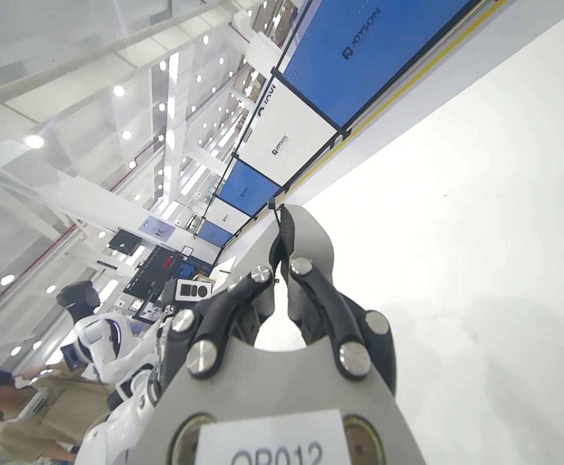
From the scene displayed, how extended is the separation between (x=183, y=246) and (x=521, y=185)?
401.0cm

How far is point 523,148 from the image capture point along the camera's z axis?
23.1cm

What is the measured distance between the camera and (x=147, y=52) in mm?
3283

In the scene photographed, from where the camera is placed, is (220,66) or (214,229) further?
(220,66)

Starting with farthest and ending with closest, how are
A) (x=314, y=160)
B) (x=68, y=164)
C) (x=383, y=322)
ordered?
(x=68, y=164) → (x=314, y=160) → (x=383, y=322)

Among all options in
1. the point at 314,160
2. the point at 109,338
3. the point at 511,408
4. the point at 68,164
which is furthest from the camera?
the point at 68,164

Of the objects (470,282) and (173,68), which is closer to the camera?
(470,282)

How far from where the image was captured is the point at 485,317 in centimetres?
18.6

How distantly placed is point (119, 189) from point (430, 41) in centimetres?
561.4

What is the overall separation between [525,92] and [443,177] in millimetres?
138

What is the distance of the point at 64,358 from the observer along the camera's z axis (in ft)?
3.380

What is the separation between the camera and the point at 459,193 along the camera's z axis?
268 mm

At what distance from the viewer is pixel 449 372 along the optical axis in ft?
0.614

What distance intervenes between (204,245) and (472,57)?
4.221m

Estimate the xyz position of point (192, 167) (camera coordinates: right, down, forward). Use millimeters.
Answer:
(-2886, -1448, 5520)

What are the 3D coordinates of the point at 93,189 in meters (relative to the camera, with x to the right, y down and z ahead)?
(-3.124, -0.456, 3.046)

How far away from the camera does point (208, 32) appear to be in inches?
161.40

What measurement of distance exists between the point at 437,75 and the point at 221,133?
5452 millimetres

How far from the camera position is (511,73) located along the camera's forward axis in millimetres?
292

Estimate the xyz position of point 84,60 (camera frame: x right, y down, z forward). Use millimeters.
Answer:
(-2994, -2266, 2774)

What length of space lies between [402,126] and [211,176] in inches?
209.44

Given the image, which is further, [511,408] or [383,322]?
[511,408]

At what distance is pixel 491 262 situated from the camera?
0.204 m
